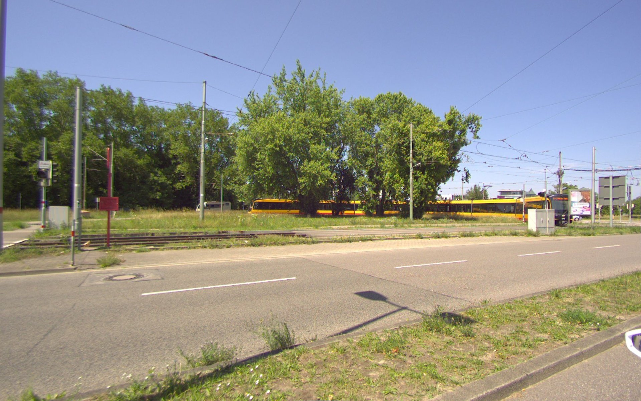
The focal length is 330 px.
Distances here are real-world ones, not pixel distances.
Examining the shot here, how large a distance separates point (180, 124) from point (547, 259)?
70118 millimetres

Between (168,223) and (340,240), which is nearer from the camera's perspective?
(340,240)

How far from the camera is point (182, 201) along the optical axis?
75.8m

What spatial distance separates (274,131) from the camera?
135 ft

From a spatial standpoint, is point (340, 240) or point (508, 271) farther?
point (340, 240)

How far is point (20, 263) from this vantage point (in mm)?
7883

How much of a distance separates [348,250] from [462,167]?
3624cm

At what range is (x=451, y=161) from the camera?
41.5 metres

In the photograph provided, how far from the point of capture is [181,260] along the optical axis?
9315mm

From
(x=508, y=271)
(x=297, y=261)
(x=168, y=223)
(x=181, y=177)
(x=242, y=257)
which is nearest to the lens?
(x=508, y=271)

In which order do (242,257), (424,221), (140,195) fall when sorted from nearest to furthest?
1. (242,257)
2. (424,221)
3. (140,195)

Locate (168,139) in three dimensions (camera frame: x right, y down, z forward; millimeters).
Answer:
(-33713, -13323, 71655)

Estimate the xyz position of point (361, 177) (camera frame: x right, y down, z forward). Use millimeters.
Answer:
(5290, -3380, 45200)

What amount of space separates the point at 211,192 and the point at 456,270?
74.2 metres

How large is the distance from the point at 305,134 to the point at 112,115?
43761 mm

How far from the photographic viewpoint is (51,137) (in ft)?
178

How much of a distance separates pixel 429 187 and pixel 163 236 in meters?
29.1

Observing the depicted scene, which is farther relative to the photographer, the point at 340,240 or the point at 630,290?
the point at 340,240

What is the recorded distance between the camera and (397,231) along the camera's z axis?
2030cm

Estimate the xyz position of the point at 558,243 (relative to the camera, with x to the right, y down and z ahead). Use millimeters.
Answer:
(11022, 1818, 15403)

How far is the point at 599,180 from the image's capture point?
28.9m

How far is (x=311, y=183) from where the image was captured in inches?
1584

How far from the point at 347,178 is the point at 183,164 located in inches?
1330
